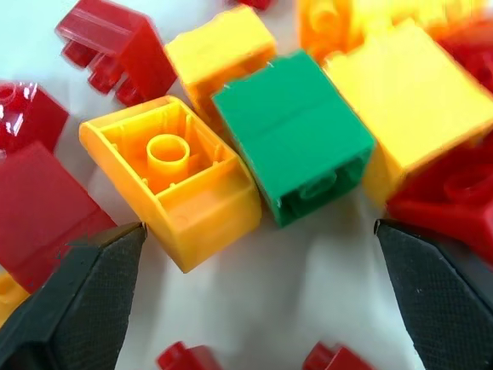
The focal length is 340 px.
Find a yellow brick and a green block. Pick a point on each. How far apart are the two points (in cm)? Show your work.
Yellow brick: pixel (420, 104), depth: about 8.9 cm
Green block: pixel (300, 140), depth: about 8.9 cm
Gap across the image: about 3.3 cm
Depth gap = 8.9 - 8.9 = 0.0 cm
Distance = sqrt(gap across the image^2 + depth gap^2) = sqrt(3.3^2 + 0.0^2) = 3.3 cm
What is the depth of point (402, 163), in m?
0.085
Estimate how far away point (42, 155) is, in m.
0.104
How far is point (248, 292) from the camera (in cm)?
10.8
